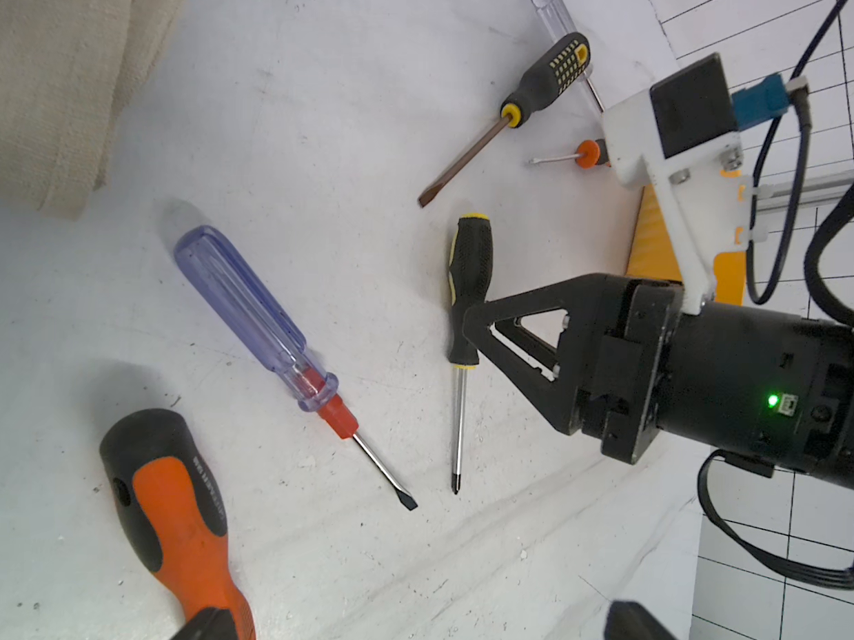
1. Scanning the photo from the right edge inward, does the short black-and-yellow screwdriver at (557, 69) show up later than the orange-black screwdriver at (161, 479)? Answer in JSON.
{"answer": "no"}
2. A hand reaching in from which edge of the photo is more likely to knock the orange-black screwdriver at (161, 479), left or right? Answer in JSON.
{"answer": "left"}
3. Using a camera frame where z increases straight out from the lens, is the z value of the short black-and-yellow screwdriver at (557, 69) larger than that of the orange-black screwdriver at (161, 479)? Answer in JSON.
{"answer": "yes"}
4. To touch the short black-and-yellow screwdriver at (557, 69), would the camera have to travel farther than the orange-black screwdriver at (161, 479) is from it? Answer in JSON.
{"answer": "yes"}
